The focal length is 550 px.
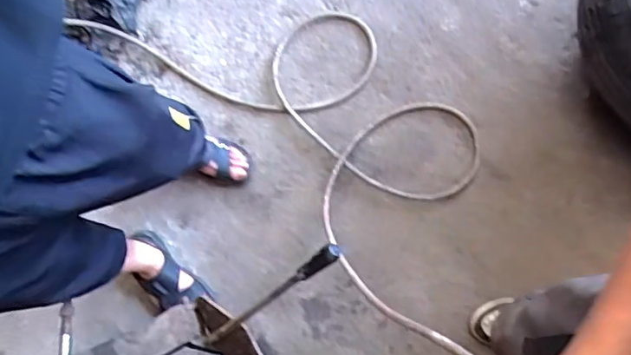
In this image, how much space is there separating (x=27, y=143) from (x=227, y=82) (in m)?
0.92

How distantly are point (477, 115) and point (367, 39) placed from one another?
34.6cm

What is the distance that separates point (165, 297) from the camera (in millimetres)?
1271

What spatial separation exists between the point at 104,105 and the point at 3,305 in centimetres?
30.5

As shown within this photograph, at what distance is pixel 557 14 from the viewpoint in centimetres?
135.8

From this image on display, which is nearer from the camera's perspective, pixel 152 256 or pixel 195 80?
pixel 152 256

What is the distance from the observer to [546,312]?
66.8 centimetres

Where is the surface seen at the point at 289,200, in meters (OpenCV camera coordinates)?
(-0.062, 0.056, 1.386)

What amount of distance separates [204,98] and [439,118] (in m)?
0.62

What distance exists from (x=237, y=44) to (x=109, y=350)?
823 millimetres

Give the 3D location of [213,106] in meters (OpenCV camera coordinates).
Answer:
(-0.263, -0.186, 1.440)

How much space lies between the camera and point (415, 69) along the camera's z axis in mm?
1407

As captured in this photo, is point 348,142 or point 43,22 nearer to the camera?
point 43,22

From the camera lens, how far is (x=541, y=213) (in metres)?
1.33

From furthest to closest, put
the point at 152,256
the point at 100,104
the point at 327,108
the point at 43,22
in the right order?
the point at 327,108 > the point at 152,256 > the point at 100,104 > the point at 43,22

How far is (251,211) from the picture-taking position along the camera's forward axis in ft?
4.61

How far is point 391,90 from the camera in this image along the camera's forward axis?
1.40 metres

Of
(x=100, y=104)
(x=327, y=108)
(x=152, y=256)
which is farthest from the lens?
(x=327, y=108)

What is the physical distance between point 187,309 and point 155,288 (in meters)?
0.30

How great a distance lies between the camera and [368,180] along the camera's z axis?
1.36 meters

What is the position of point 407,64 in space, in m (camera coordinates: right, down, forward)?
(0.243, -0.295, 1.416)

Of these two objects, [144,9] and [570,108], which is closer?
[570,108]

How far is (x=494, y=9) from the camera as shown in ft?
4.64
